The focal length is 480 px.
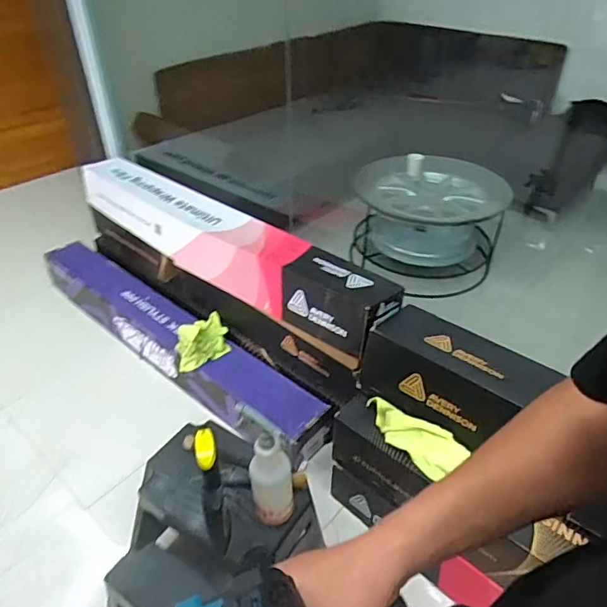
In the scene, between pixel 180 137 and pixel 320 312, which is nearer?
pixel 320 312

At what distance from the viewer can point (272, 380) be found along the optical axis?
1.722 metres

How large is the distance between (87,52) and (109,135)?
1.143ft

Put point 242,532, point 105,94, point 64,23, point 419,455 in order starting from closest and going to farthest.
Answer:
point 242,532 < point 419,455 < point 105,94 < point 64,23

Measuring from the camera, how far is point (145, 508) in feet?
3.795

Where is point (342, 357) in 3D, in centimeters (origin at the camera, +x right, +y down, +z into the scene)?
(11.4, 15.8, 141.6)

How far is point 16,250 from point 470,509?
102.92 inches

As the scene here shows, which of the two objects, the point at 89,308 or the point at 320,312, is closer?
the point at 320,312

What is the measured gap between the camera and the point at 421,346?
1.255m

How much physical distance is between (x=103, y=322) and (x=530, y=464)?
217.5 cm

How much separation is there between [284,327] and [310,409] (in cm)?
30.9

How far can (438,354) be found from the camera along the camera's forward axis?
4.062 feet

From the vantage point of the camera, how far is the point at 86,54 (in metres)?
2.085

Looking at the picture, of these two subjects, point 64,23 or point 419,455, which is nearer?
point 419,455

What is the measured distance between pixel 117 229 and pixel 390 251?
127.0cm

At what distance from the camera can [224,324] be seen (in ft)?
6.194

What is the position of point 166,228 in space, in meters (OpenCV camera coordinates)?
(-0.536, -0.292, 1.886)

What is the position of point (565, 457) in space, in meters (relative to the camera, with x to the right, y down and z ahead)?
(0.190, 0.111, 0.350)

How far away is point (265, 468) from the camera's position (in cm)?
95.9

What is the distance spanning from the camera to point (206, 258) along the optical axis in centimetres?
175.1

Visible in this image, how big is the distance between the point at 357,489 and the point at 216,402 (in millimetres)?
589

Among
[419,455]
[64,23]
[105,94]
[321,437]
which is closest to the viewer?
[419,455]

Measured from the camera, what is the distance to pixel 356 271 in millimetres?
1468
